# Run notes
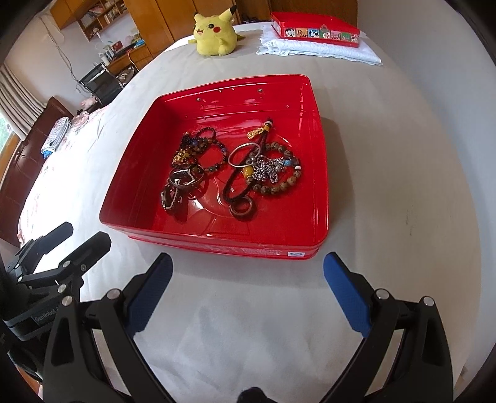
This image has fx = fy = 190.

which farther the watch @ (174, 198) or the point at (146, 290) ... the watch @ (174, 198)
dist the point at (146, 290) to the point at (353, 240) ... 195 millimetres
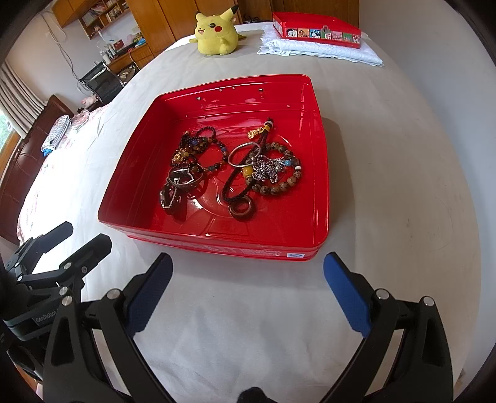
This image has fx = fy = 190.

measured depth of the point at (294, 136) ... 250 millimetres
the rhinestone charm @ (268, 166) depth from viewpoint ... 222 millimetres
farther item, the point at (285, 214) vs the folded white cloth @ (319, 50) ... the folded white cloth @ (319, 50)
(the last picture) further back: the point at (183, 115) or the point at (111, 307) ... the point at (183, 115)
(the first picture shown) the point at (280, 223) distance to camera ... 207 millimetres
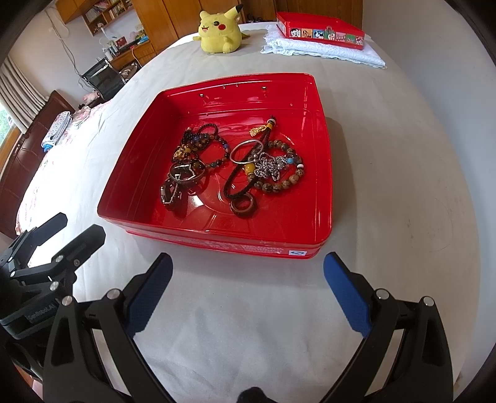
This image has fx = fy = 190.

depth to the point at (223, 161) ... 249 millimetres
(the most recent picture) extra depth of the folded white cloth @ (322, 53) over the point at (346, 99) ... 80 millimetres
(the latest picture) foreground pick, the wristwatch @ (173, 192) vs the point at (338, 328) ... the point at (338, 328)
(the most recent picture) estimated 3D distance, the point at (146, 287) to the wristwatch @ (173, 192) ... 171 millimetres
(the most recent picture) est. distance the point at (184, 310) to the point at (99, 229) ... 125 millimetres
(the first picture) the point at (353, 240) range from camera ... 182 millimetres
